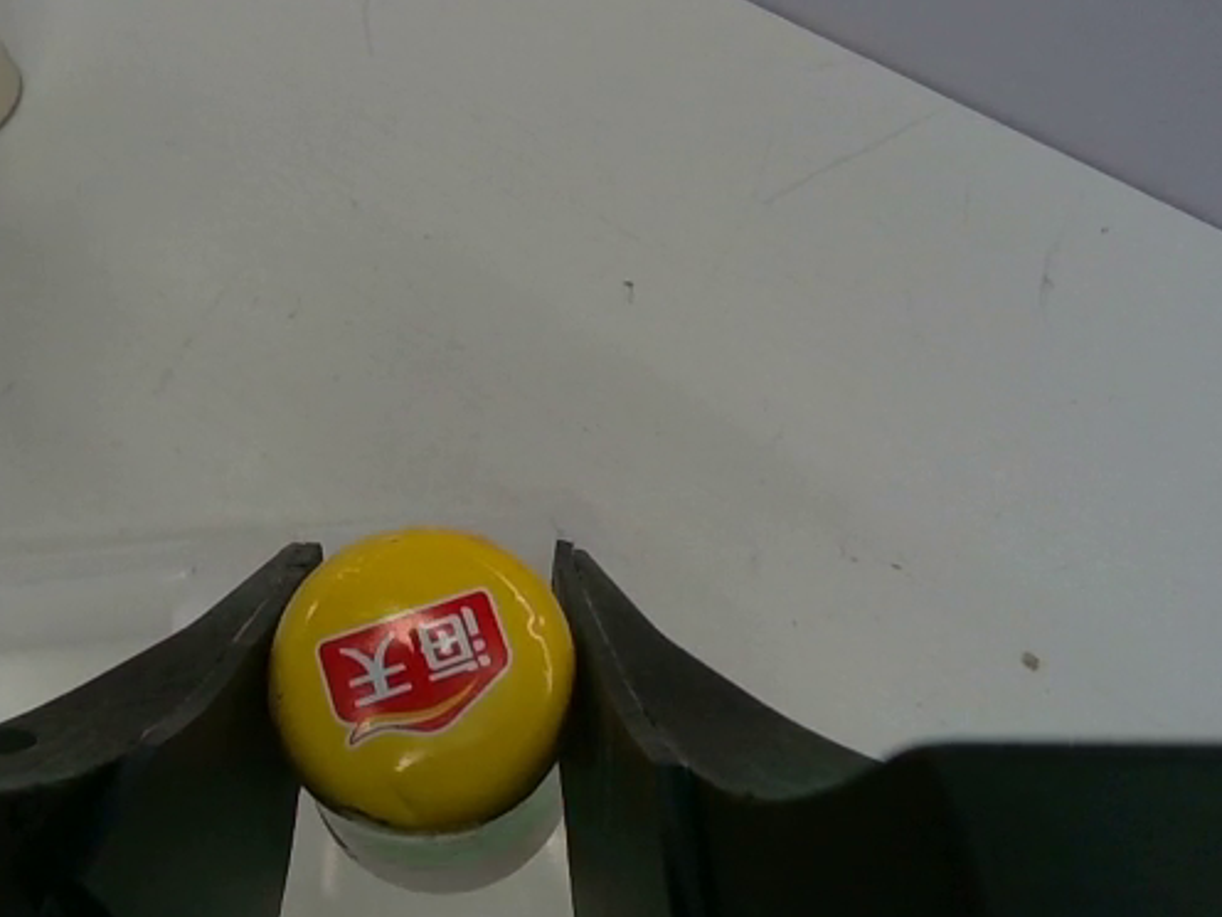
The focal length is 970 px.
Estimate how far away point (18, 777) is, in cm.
6.3
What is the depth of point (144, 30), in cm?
46.4
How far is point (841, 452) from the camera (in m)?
0.375
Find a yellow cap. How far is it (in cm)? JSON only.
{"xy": [420, 661], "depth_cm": 9.8}
